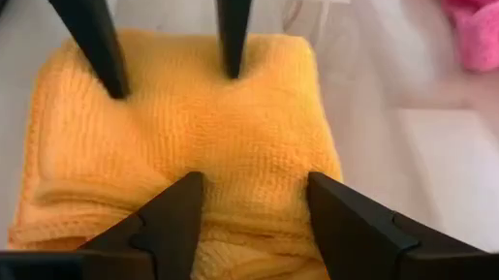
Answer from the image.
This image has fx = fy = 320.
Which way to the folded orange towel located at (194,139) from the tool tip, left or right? left
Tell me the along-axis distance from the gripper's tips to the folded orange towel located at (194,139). about 0.006 m
